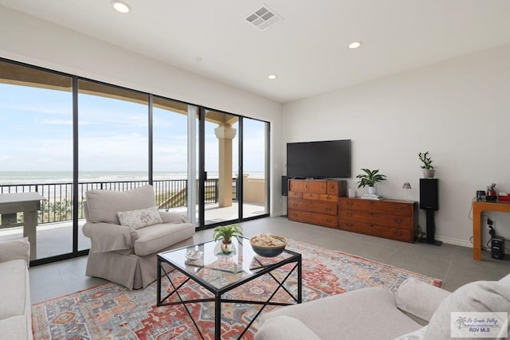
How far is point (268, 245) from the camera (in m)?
1.86
